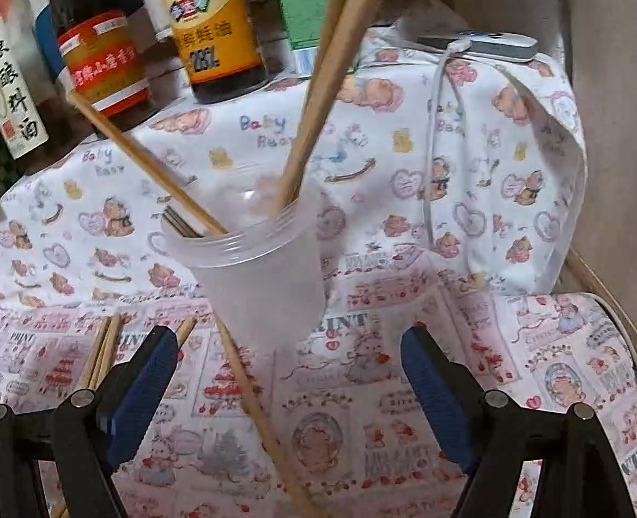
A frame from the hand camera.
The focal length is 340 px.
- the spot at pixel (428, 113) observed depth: 21.4 centimeters
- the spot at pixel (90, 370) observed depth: 22.1 centimeters
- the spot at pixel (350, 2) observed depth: 6.9 centimeters
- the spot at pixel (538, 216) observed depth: 28.0 centimeters
